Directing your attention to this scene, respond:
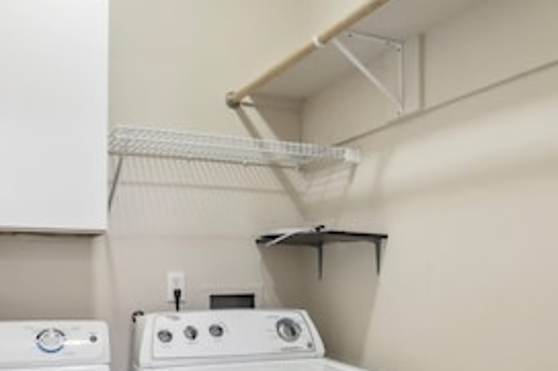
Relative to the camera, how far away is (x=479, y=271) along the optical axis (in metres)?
1.65

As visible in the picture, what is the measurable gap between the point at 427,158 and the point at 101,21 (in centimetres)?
116

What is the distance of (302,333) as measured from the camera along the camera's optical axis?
223 centimetres

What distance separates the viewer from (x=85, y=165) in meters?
1.97

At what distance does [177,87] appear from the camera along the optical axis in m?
2.52

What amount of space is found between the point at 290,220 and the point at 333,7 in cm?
91

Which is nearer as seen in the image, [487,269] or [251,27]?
[487,269]

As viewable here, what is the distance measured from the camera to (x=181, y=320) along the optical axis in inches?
81.6

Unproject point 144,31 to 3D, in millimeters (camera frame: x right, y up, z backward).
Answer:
(-528, 593, -2496)

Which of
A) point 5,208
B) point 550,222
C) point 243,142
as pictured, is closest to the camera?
point 550,222

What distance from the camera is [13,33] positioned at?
1948 mm

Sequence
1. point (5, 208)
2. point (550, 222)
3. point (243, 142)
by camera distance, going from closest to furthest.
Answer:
point (550, 222) → point (5, 208) → point (243, 142)

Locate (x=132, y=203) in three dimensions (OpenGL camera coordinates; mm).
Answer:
(-574, -87, -2365)

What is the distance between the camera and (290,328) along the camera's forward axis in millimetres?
2228

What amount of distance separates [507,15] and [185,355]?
1464mm

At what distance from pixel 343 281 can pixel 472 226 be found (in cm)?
76

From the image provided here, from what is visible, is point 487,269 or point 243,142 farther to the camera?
point 243,142

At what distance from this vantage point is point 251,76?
2.69 meters

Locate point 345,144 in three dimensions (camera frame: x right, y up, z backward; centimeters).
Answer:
(28, 15, -241)

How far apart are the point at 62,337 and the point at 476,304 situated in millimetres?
1336

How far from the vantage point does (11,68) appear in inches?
75.9

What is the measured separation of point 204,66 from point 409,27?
0.97 meters

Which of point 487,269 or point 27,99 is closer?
point 487,269
